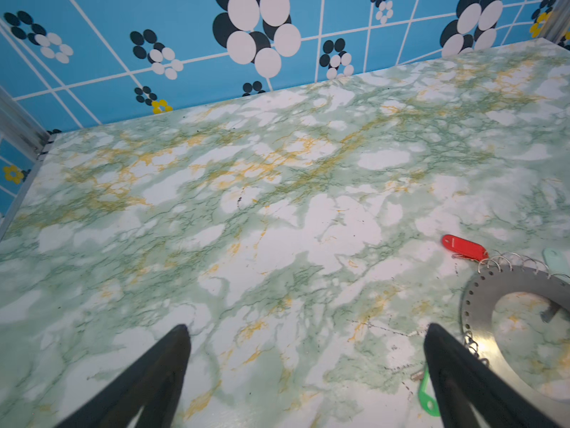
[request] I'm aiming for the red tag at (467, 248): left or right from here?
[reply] right
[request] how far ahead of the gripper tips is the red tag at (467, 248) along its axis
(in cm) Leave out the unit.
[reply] 16.4
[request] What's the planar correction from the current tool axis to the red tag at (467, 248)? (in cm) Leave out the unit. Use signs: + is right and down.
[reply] [19.4, 8.9]
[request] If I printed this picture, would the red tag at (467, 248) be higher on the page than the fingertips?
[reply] yes
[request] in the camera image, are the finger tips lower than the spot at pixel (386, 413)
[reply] no
